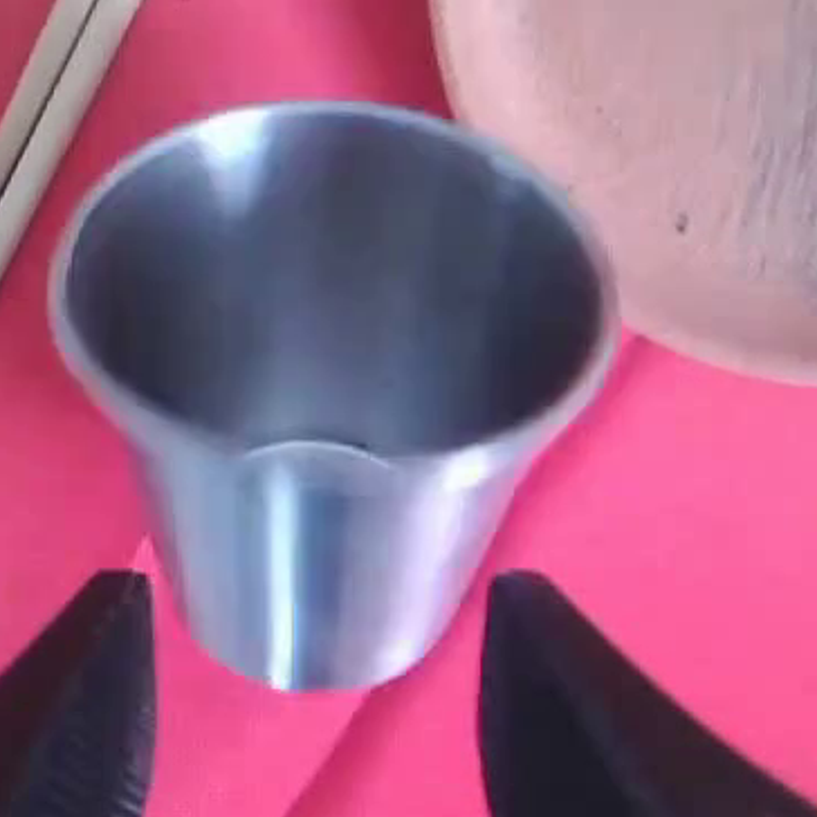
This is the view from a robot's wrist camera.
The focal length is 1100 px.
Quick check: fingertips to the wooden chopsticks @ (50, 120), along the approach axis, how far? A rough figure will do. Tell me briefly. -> Around 118 mm to go.
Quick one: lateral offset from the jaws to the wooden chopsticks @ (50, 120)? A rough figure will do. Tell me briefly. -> My estimate is 51 mm left.
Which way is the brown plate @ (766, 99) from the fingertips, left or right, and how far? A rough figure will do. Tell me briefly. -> Something like 80 mm right.
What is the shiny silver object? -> A metal cup
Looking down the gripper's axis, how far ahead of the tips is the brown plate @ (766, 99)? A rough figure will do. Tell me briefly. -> 98 mm more.
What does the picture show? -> A gripper's two dark fingers are positioned on either side of a shiny metal cup on a bright pink surface, with other items partly visible near the top corners.
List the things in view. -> A metal cup, part of a round pale brown item like a plate, a pair of pale sticks, two dark gripper fingers and a pink surface.
